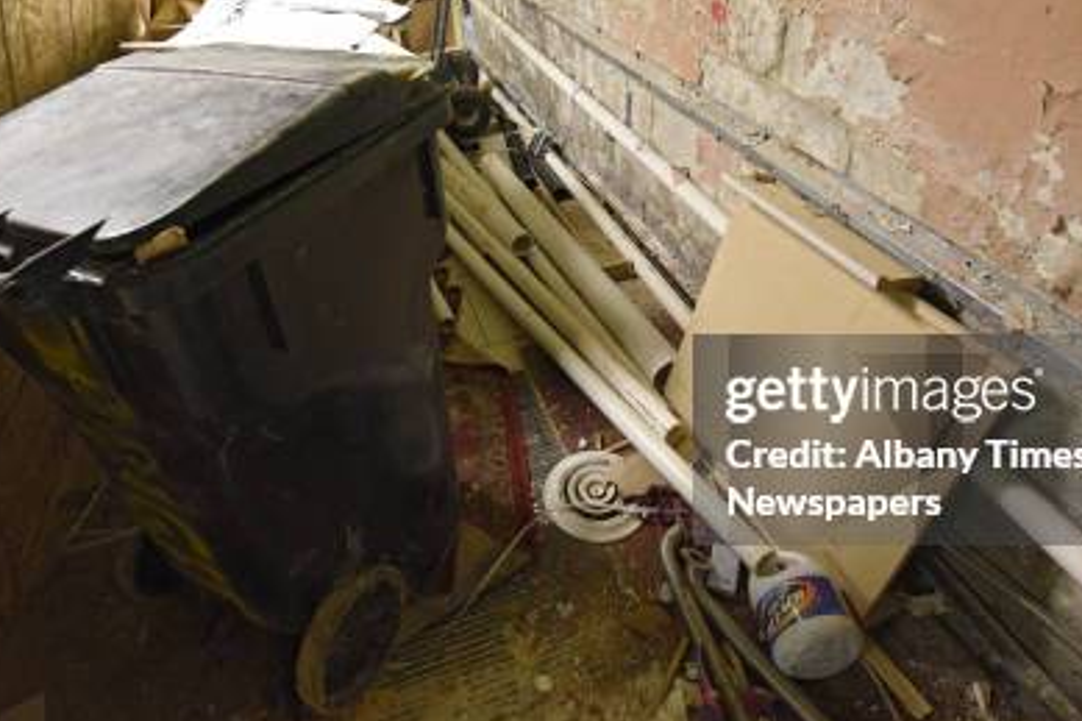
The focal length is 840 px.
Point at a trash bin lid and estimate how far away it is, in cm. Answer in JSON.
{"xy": [168, 140], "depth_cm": 112.7}
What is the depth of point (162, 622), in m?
1.68
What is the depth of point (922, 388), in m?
1.44
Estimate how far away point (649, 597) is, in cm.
167.9
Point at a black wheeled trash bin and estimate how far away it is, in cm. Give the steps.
Position in the image: (226, 315)
Edge pixels: (65, 87), (415, 588)
Apparent size = √((415 − 65)² + (588 − 87)²) = 611 px
Real size ≈ 87.1 cm
Depth = focal length × real size ÷ apparent size = 840 × 87.1 ÷ 611 = 119.7 cm
